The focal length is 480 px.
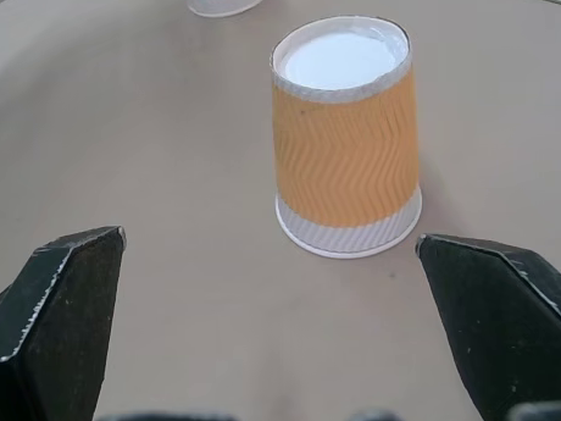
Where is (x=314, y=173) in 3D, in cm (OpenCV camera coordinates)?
(1.4, -1.6, 20.3)

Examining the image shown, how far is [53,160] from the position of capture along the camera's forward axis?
29.8cm

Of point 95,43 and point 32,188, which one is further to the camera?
point 95,43

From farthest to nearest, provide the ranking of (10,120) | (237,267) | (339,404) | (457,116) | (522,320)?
(10,120) > (457,116) > (237,267) > (339,404) > (522,320)

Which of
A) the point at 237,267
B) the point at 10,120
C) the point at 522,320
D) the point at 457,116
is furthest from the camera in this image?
the point at 10,120

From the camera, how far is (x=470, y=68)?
0.984 feet

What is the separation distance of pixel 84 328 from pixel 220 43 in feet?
1.079

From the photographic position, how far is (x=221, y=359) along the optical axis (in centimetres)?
19.6

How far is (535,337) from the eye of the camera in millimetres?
71

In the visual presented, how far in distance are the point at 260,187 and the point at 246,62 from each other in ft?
0.413

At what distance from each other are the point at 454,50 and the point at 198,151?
0.571 ft

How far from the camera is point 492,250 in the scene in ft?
0.268

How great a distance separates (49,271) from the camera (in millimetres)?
67

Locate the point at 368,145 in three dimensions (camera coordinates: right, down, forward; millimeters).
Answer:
(34, -25, 191)

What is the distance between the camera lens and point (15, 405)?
57 mm

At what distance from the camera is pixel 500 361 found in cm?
7.9

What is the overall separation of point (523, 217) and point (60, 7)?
449 mm

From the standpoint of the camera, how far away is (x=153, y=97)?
33.1 cm

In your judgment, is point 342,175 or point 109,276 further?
point 342,175

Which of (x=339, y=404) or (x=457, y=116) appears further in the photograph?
(x=457, y=116)

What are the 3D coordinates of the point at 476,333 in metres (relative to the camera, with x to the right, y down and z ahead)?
(0.033, 0.021, 0.085)

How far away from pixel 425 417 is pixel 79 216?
0.649 feet

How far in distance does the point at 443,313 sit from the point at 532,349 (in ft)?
0.087
